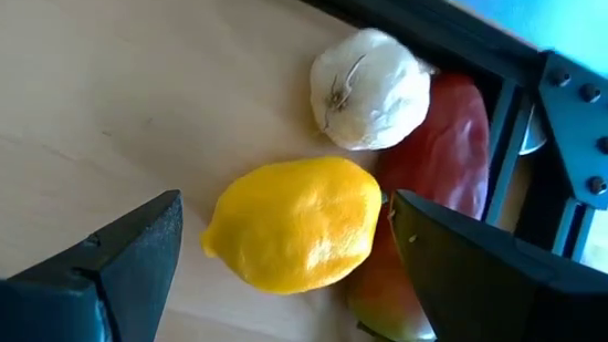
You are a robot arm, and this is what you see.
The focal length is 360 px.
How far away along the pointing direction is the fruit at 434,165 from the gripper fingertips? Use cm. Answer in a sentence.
Along the tool axis, the fruit at 434,165 sits beyond the tool tip by 4.0 cm.
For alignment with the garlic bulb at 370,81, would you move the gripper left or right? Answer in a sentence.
With the gripper as reference, the garlic bulb at 370,81 sits to the right.
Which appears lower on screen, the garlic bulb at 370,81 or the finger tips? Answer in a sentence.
The finger tips are lower in the photo.
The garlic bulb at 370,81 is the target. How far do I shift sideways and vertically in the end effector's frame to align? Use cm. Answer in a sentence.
To center the garlic bulb at 370,81 on the tool axis, the gripper moves 3.2 cm to the right and 3.2 cm up.
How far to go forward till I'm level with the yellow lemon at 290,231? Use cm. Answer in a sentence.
Along the tool axis, the yellow lemon at 290,231 sits beyond the tool tip by 0.6 cm.
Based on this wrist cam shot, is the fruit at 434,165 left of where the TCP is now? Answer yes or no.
no
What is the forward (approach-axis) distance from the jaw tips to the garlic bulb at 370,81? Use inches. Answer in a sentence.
Measured along the approach axis, the fingertips are short of the garlic bulb at 370,81 by 1.3 in.
